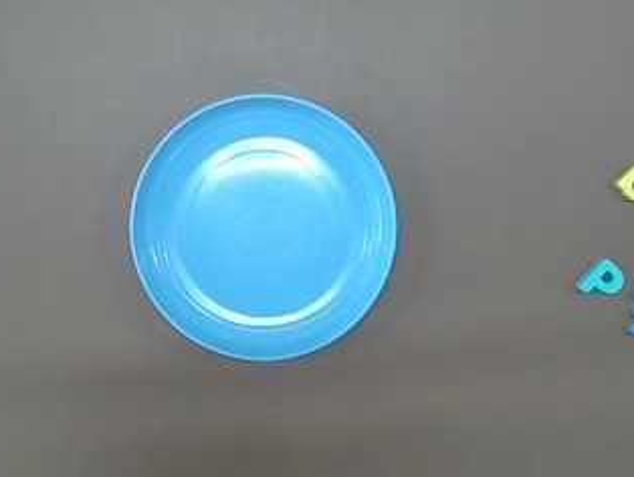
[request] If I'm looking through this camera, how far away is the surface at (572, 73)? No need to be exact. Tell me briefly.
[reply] Along the camera's viewing axis, the surface at (572, 73) is 609 millimetres out.
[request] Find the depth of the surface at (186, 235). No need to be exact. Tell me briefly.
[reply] Looking through the camera, the surface at (186, 235) is about 590 millimetres away.
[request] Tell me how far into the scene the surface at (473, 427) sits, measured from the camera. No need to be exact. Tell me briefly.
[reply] Along the camera's viewing axis, the surface at (473, 427) is 623 millimetres out.
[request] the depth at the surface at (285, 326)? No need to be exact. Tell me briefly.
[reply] Measured from the camera, the surface at (285, 326) is 594 millimetres away.
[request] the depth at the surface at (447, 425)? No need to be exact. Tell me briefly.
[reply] Seen from the camera, the surface at (447, 425) lies at a depth of 621 millimetres.
